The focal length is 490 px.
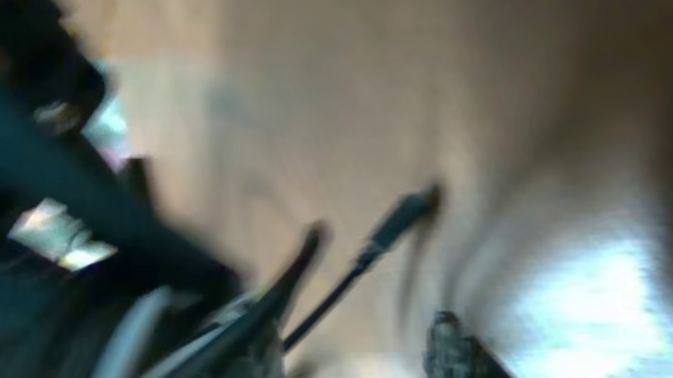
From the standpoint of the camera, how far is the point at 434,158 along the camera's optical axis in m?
0.164

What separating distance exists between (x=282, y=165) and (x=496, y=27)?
0.144 metres

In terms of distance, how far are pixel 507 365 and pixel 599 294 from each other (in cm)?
3.7

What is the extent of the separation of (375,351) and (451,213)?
0.224 feet

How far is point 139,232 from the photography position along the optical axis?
0.076 m

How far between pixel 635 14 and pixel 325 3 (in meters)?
0.141

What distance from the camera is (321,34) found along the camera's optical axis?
226 millimetres

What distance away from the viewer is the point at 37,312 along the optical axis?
7.0 cm

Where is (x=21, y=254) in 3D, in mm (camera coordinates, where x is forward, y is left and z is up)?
(73, 46, -10)

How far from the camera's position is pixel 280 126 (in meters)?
0.261

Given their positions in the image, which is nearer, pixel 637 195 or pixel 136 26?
pixel 637 195

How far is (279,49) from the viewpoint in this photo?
263 mm

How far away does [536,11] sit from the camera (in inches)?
5.14

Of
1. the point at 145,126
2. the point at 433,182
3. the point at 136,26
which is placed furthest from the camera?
the point at 136,26

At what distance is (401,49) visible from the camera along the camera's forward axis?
178 millimetres

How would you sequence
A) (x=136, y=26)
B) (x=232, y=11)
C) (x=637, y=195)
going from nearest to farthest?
(x=637, y=195) < (x=232, y=11) < (x=136, y=26)

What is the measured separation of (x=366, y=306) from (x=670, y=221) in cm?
11.7

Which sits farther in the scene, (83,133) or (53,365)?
(83,133)

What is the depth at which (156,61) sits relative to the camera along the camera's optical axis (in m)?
0.502

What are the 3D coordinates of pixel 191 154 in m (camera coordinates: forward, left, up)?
(0.399, 0.118, 0.028)

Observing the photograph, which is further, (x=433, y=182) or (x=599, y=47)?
(x=433, y=182)

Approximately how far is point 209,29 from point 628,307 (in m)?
0.331

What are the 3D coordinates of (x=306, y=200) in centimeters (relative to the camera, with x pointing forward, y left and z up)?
(23.9, 1.5, -0.5)
